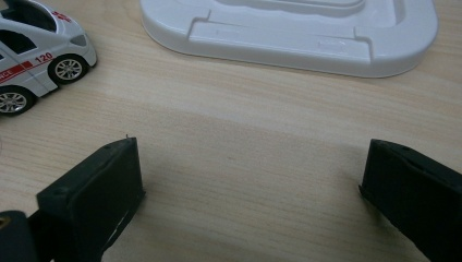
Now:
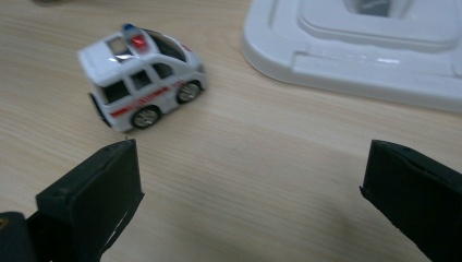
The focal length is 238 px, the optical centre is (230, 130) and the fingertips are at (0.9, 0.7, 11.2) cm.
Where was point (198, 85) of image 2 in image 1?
[82, 61]
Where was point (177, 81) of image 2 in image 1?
[43, 55]
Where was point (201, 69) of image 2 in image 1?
[81, 41]
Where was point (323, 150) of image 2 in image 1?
[227, 126]
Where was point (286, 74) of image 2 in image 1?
[183, 44]
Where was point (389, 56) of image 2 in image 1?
[296, 21]
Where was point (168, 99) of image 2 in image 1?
[38, 78]
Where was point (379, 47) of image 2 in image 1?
[288, 12]
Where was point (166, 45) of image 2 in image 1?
[32, 12]
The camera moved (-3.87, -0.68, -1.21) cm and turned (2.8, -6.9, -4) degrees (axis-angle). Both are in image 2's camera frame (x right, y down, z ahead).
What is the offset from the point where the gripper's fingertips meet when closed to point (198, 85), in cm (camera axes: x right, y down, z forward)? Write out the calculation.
Match in image 1: (82, 61)
Lens distortion: small
Without the rotation = (82, 61) rotated by (-2.8, 6.9, 4) degrees = (125, 69)
Shift in x = 125 - 198 = -73 px
Pixels from centre = 125 - 230 = -105 px
Depth = (focal length * move right - pixels from centre * move ahead) / shift = (238 * (-3.87) - (-105) * (-1.21)) / (-73) = (-921.06 - 127.05) / (-73) = -1048.11 / (-73) = 14.4 cm
Right of the camera = (x - centre x) * depth / focal length = (198 - 230) * 14.4 / 238 = -1.9 cm
Down from the camera = (y - centre y) * depth / focal length = (85 - 130) * 14.4 / 238 = -2.7 cm
Offset = (right, down, depth) - fingertips = (-1.9, -2.7, 14.4) - (0.9, 0.7, 11.2) = (-2.8, -3.4, 3.2) cm
Is that point where the fingertips would close? no
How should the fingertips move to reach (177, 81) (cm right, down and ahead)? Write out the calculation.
Match in image 1: (43, 55)
Lens distortion: small
Without the rotation = (43, 55) rotated by (-2.8, 6.9, 4) degrees = (92, 62)
Shift in x = 92 - 177 = -85 px
Pixels from centre = 92 - 230 = -138 px
Depth = (focal length * move right - pixels from centre * move ahead) / shift = (238 * (-3.87) - (-138) * (-1.21)) / (-85) = (-921.06 - 166.98) / (-85) = -1088.04 / (-85) = 12.8 cm
Right of the camera = (x - centre x) * depth / focal length = (177 - 230) * 12.8 / 238 = -2.9 cm
Down from the camera = (y - centre y) * depth / focal length = (81 - 130) * 12.8 / 238 = -2.6 cm
Offset = (right, down, depth) - fingertips = (-2.9, -2.6, 12.8) - (0.9, 0.7, 11.2) = (-3.8, -3.3, 1.6) cm
Is that point where the fingertips would close? no
